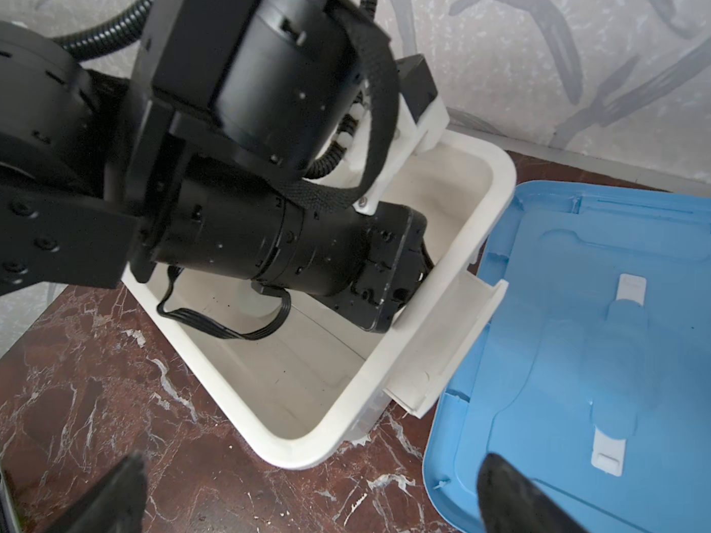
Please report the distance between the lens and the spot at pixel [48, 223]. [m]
0.087 meters
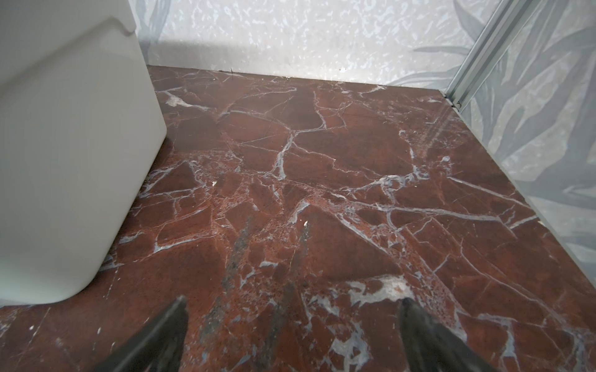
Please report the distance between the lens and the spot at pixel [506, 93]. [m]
0.335 meters
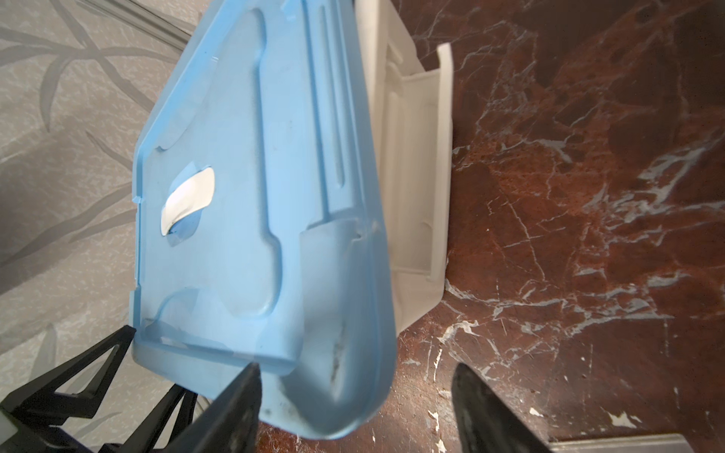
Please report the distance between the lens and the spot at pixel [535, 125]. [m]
0.210 meters
